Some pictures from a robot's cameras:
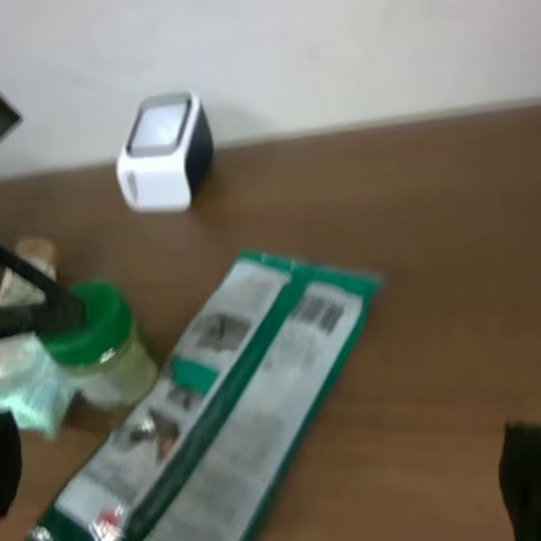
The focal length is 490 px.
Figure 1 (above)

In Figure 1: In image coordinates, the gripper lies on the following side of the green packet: right.
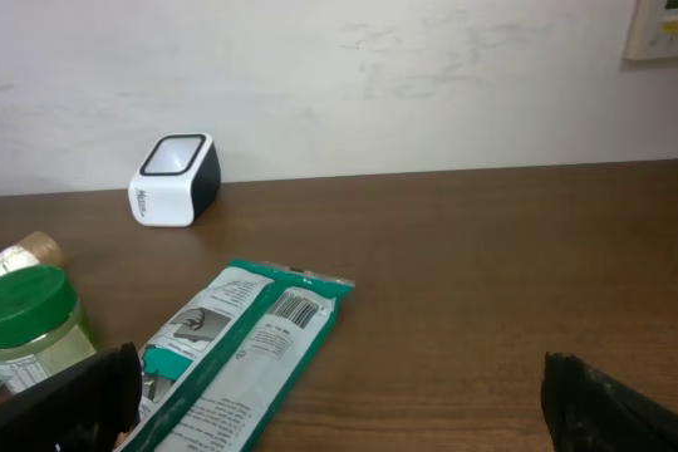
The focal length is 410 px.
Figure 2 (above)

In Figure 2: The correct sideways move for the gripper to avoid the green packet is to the right.
